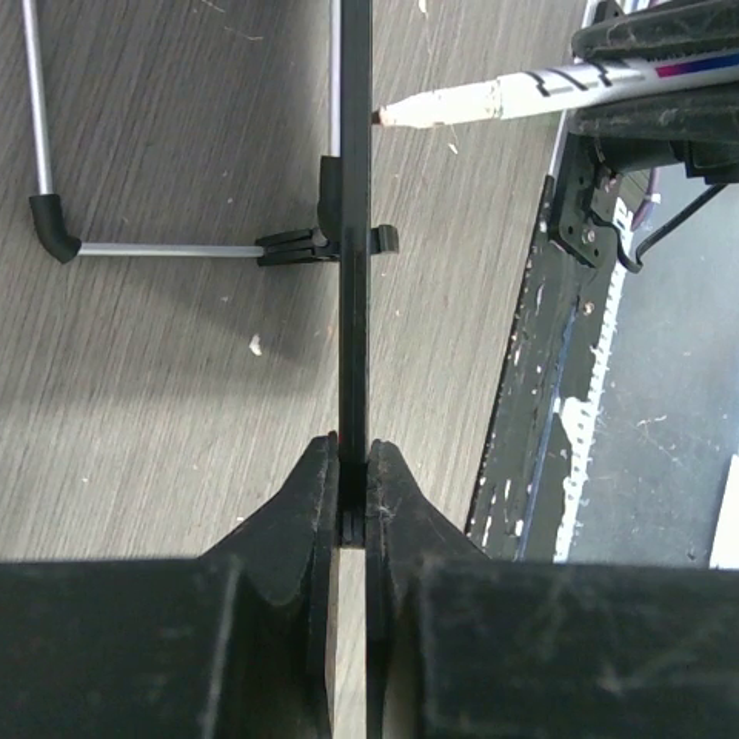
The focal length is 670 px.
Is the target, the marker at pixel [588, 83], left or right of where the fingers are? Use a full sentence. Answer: To line up with the marker at pixel [588, 83], the gripper must shift right.
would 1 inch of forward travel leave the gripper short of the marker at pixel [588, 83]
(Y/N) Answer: Y.
